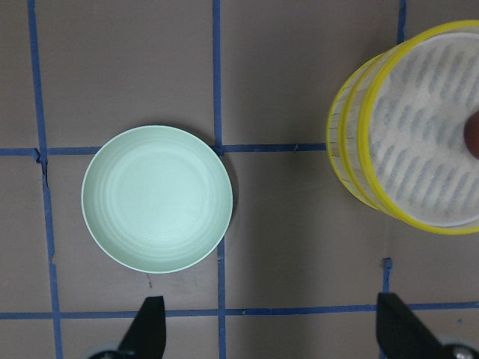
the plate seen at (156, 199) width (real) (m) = 0.203
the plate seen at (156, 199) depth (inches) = 19.2
